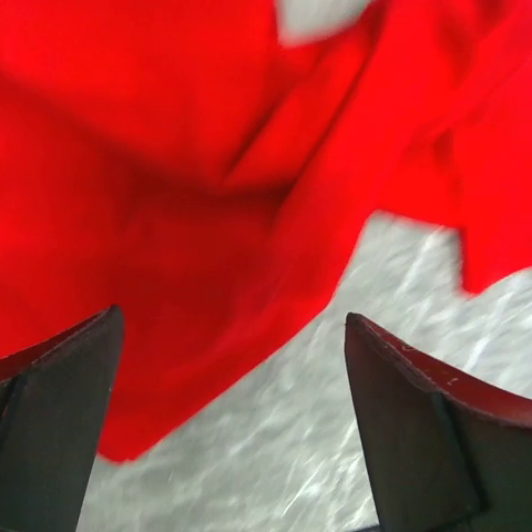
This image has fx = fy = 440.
> The red cloth at pixel (139, 154), left or right of the fingertips, and how much? Give it in mm. Format: JSON Count right as positive.
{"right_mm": -44}
